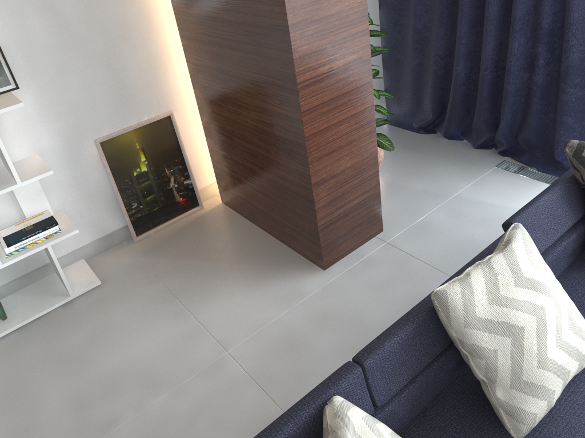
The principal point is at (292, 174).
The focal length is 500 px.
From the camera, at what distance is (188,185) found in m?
3.29

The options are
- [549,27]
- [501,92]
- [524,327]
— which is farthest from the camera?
[501,92]

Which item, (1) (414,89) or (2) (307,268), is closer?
(2) (307,268)

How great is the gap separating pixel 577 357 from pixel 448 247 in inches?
46.3

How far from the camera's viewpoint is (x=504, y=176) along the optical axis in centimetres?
320

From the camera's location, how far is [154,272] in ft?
9.39

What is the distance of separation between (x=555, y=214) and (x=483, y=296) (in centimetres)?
69

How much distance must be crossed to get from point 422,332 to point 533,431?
406mm

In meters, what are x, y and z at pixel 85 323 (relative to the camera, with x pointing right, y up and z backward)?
(-1.05, -0.77, -2.58)

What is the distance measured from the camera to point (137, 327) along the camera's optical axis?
2498 mm

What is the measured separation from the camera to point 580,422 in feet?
4.73

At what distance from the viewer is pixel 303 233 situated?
8.77ft

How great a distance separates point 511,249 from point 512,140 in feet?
6.63

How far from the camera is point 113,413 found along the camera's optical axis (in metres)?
2.08

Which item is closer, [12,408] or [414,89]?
[12,408]

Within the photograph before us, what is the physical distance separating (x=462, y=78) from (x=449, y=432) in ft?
8.17

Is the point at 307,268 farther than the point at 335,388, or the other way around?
the point at 307,268

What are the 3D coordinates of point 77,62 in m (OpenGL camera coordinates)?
(-1.14, 0.59, -2.68)

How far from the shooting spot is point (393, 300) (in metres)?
2.41

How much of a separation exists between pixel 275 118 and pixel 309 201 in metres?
0.44

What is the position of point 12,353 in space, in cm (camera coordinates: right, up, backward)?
(-137, -88, -247)

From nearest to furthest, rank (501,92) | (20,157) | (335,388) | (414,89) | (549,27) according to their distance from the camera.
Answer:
1. (335,388)
2. (20,157)
3. (549,27)
4. (501,92)
5. (414,89)

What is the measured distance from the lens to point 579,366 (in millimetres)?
1526
